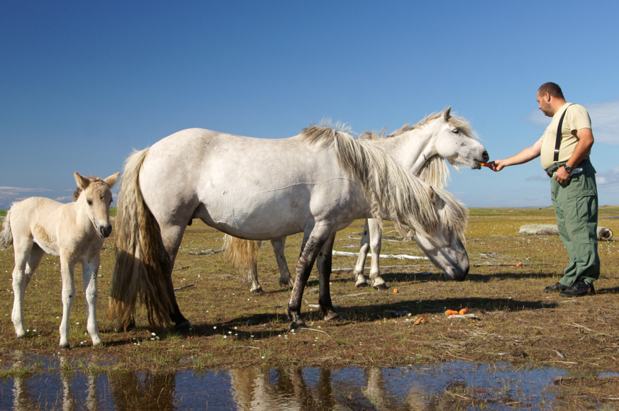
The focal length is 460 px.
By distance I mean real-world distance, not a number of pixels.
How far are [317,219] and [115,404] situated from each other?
3673mm

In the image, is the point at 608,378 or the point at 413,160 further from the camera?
the point at 413,160

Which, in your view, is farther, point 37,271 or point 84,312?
point 37,271

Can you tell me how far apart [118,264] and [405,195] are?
4.24 metres

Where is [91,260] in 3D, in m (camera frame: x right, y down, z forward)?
(-2.77, 0.70, 5.78)

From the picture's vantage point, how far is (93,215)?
17.7 ft

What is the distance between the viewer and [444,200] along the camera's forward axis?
7324 mm

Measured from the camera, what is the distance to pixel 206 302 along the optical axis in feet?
28.2

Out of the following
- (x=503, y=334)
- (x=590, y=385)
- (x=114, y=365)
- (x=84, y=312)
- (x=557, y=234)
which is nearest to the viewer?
(x=590, y=385)

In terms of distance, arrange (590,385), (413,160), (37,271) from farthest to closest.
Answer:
1. (37,271)
2. (413,160)
3. (590,385)

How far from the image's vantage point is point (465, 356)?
4.94m

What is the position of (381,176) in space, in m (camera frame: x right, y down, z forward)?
(1.12, -0.45, 7.03)

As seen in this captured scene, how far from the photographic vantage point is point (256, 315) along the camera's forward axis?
7294mm

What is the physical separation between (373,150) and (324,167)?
3.27 feet

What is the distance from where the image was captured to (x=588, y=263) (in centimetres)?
806

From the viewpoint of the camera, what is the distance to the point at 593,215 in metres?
8.10

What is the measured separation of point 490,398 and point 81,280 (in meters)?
10.3

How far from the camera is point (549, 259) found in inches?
558

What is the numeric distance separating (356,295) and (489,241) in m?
14.3

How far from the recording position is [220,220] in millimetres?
6328

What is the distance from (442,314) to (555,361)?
7.74ft

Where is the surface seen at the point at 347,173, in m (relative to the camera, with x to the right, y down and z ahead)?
(0.56, -0.48, 6.78)

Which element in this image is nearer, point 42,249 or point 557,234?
point 42,249
